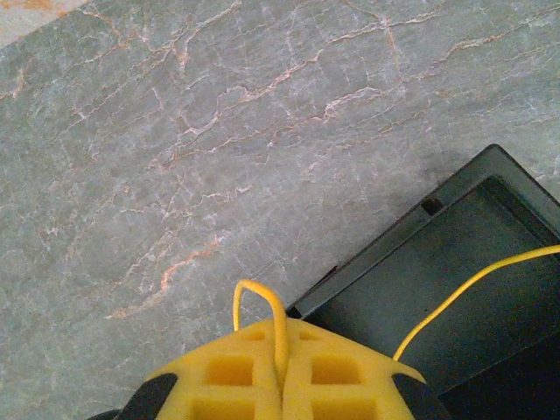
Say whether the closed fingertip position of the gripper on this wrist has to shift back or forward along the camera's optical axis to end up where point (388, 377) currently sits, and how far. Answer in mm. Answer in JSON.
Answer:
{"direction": "back", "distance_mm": 31}

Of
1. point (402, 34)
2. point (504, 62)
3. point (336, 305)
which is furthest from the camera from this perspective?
point (336, 305)

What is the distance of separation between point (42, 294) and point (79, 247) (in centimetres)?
9.9

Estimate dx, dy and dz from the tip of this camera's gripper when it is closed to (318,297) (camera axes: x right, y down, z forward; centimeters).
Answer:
(1.8, 1.1, 8.2)

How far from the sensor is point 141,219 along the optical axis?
0.328m

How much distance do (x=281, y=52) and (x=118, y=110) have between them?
0.571 feet

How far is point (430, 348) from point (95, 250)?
32.9 centimetres

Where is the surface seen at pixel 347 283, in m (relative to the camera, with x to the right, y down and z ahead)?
(0.032, 0.037, 0.168)

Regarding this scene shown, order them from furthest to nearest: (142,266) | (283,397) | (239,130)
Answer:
1. (142,266)
2. (239,130)
3. (283,397)

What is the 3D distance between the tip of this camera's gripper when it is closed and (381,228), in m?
0.159

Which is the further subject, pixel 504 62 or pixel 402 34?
pixel 402 34

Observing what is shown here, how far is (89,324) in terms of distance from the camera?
377 millimetres

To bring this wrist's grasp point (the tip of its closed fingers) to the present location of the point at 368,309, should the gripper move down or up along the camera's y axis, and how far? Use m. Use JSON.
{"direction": "down", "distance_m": 0.037}

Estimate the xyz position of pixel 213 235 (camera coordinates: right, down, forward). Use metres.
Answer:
(-0.060, 0.025, 0.295)

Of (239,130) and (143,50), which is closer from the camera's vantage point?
(239,130)

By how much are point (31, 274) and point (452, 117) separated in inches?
18.91

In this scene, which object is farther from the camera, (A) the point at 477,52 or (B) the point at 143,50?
(B) the point at 143,50

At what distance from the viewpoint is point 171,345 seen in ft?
1.080

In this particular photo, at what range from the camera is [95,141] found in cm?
34.3

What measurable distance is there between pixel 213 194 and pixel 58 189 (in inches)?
8.19

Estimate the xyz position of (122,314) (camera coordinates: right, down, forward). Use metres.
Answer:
(-0.168, 0.112, 0.354)

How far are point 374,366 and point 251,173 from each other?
0.719 ft

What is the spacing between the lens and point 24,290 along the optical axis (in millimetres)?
422

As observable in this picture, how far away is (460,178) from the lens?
0.143m

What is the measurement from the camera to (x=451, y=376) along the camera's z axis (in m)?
0.224

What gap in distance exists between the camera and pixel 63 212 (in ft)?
1.233

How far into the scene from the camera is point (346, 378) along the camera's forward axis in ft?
0.238
